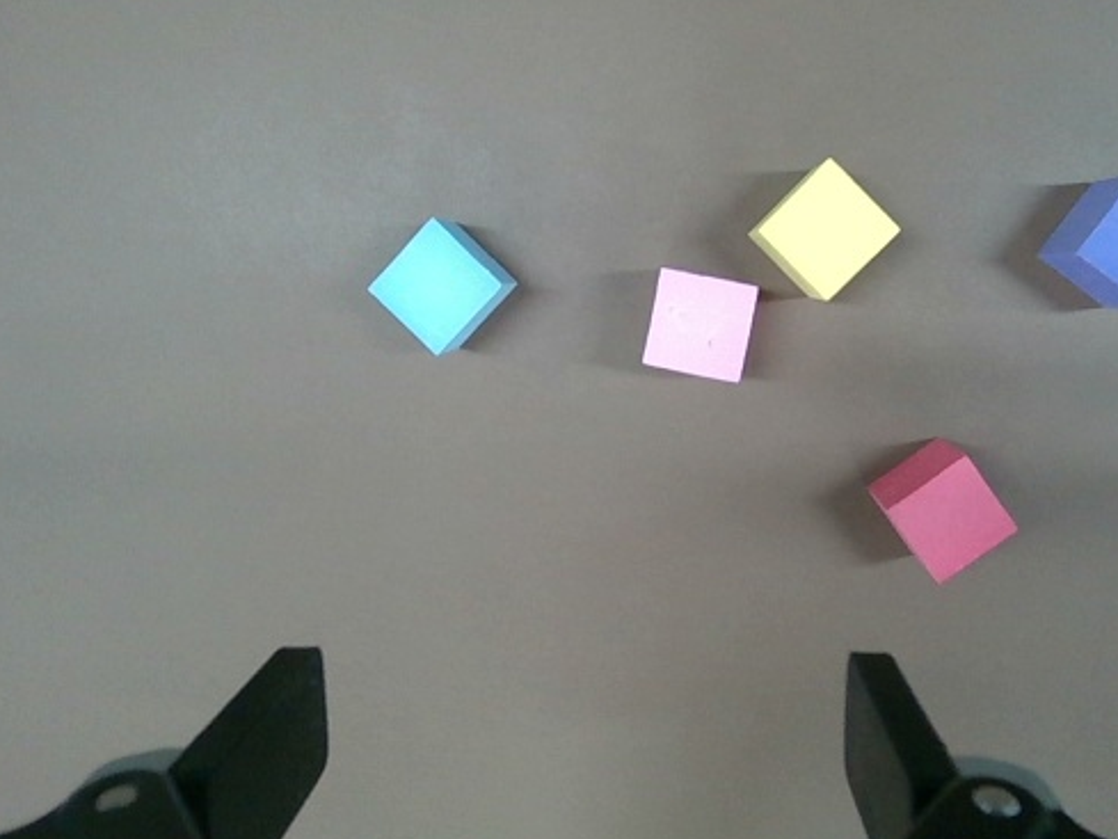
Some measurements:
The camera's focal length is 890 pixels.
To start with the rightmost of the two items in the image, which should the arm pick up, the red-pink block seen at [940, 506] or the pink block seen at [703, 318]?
the red-pink block
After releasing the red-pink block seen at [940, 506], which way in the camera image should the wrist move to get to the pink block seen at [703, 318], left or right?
left
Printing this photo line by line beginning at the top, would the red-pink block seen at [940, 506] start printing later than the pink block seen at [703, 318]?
yes
